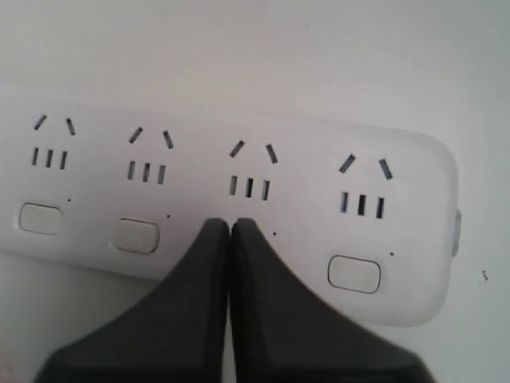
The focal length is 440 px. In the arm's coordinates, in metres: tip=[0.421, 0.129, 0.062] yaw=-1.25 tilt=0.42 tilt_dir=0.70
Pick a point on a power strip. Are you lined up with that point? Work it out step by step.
Power strip: at (106, 188)
Going straight down, the gripper lands at: (249, 238)
Error right in the picture ≈ -0.054 m
Error up in the picture ≈ 0.020 m
Picture right, in the arm's axes = (cos(yaw), sin(yaw)) = (cos(-1.25), sin(-1.25)) = (0.315, -0.949)
Picture up, in the arm's axes = (-sin(yaw), cos(yaw)) = (0.949, 0.315)
Move = error right · picture right + error up · picture up = -0.054 · (0.315, -0.949) + 0.020 · (0.949, 0.315) = (0.002, 0.058) m
New position = tip + move = (0.421, 0.129) + (0.002, 0.058) = (0.423, 0.187) m
Distance to move = √(0.002² + 0.058²) = 0.058 m
Lined up (within 0.02 m)? 0.058 ≥ 0.02, so no
